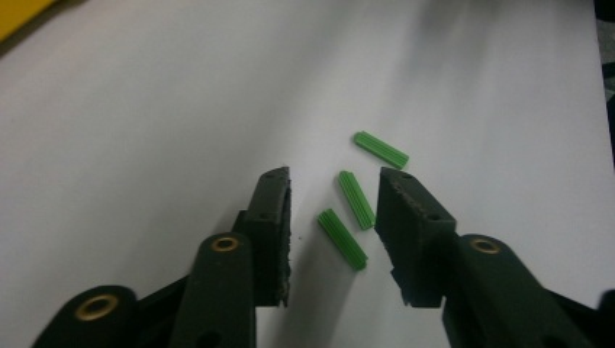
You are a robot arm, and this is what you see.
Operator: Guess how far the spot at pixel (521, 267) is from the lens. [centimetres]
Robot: 6.2
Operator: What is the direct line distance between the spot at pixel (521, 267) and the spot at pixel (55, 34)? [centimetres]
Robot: 21.0
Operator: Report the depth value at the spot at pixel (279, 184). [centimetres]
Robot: 8.9
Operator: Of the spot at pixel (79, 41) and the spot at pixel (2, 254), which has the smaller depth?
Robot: spot at pixel (2, 254)
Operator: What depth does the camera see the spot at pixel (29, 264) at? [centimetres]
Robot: 10.7
